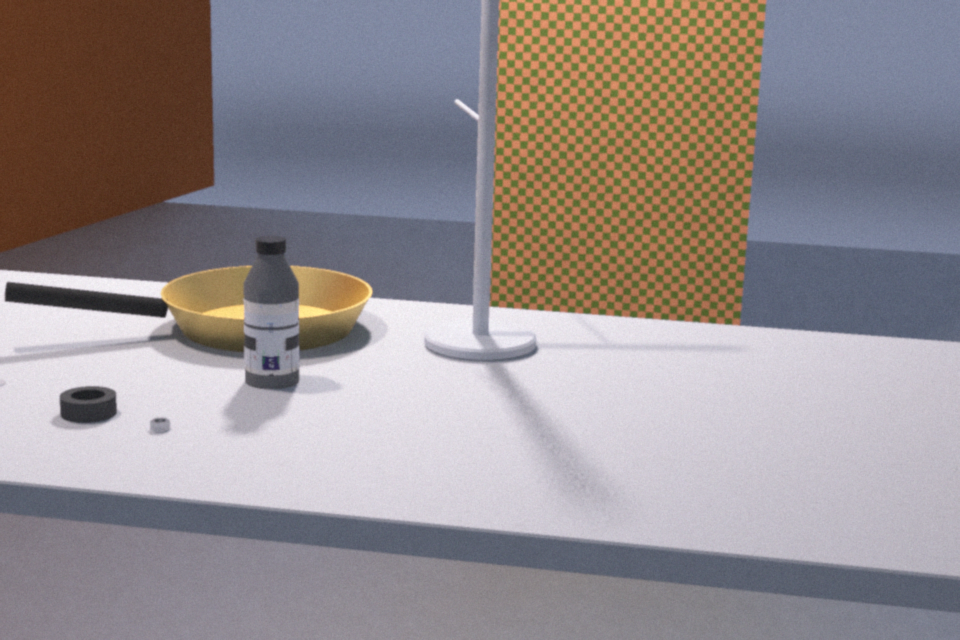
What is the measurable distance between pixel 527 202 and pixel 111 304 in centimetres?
195.4

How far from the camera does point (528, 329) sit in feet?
5.42

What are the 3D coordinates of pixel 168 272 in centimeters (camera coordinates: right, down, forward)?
(-109.2, -16.7, 509.3)

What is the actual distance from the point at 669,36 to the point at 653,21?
0.05m

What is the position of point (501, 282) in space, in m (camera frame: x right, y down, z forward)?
(0.052, -0.091, 3.518)

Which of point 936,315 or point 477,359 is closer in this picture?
point 477,359

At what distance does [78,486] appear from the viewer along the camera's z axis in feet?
3.98

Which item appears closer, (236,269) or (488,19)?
(488,19)

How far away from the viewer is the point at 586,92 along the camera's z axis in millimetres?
3361

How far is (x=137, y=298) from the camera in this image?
63.08 inches

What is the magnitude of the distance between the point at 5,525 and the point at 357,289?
1.62m

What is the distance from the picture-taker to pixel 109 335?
163.1 cm

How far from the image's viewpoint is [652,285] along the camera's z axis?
11.333ft

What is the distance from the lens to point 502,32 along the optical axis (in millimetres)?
3358

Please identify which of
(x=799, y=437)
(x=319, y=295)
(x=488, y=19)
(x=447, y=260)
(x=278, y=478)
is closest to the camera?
(x=278, y=478)

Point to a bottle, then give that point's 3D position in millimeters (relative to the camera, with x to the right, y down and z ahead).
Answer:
(271, 318), at (-208, -1, 1447)

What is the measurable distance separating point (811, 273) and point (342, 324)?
13.090ft

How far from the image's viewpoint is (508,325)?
1.67 meters
